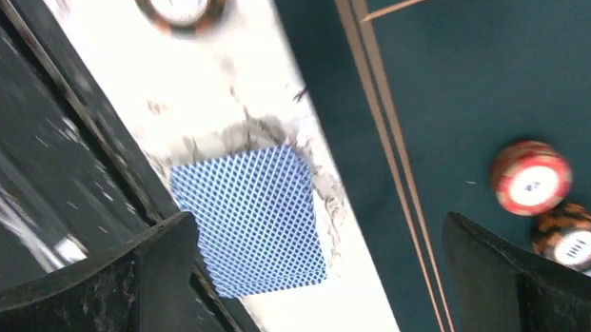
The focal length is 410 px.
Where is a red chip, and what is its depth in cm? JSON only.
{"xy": [530, 172], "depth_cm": 22.9}
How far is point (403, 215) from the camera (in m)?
0.254
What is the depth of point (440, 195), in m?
0.248
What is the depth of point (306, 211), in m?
0.226
